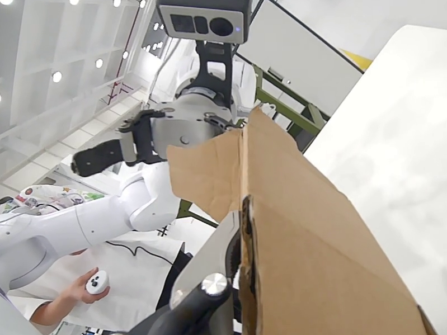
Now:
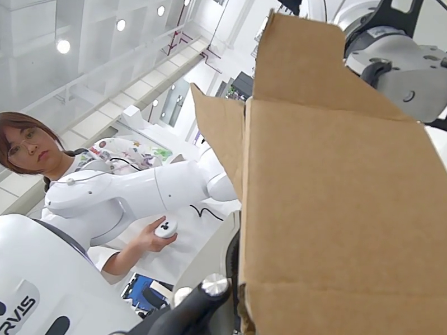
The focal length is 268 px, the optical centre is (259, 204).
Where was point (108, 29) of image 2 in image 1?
[43, 81]
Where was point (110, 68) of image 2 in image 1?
[45, 119]
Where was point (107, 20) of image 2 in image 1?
[41, 72]
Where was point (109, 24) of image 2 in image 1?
[44, 76]
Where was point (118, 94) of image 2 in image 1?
[55, 144]
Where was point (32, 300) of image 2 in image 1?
out of view
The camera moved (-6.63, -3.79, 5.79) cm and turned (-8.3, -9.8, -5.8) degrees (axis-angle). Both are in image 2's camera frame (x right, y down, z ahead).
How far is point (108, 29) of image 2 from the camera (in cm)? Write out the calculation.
Same point in image 1: (43, 81)
Lens distortion: too large to triangulate
Depth ≈ 497.4 cm
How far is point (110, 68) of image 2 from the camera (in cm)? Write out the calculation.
Same point in image 1: (45, 119)
Lens distortion: too large to triangulate
Depth ≈ 551.4 cm
